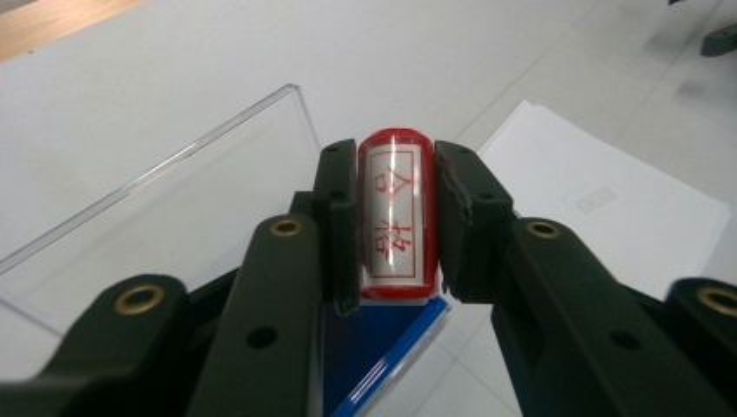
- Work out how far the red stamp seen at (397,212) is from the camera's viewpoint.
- 0.101 m
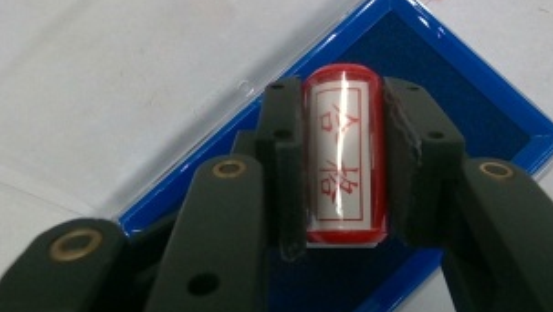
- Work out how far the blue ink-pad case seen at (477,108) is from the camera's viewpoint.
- 0.127 m
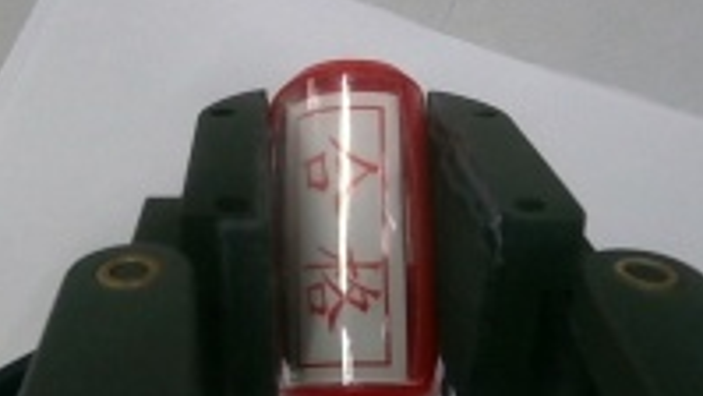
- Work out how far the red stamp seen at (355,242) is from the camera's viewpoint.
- 0.102 m
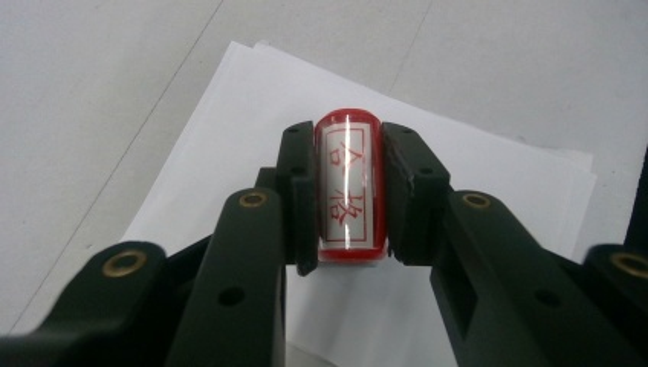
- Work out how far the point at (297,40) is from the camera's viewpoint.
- 0.153 m
